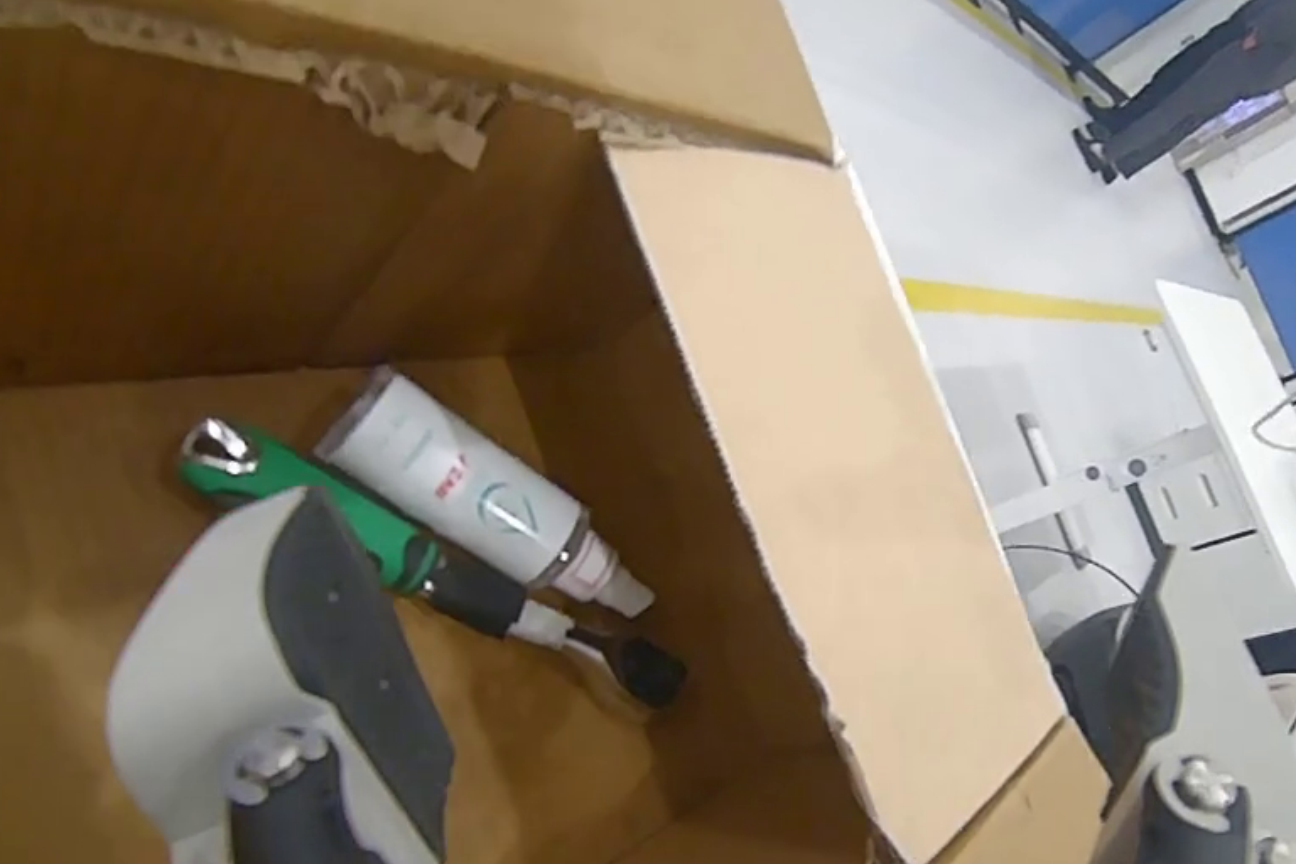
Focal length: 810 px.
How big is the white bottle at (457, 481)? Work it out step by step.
Actual span ≈ 14.0 cm
Edges: (350, 409), (645, 608)
Span in the image = √((645 - 350)² + (608 - 409)²) = 356 px
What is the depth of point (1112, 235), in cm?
411.4
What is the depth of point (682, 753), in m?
0.36
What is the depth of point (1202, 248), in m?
5.83
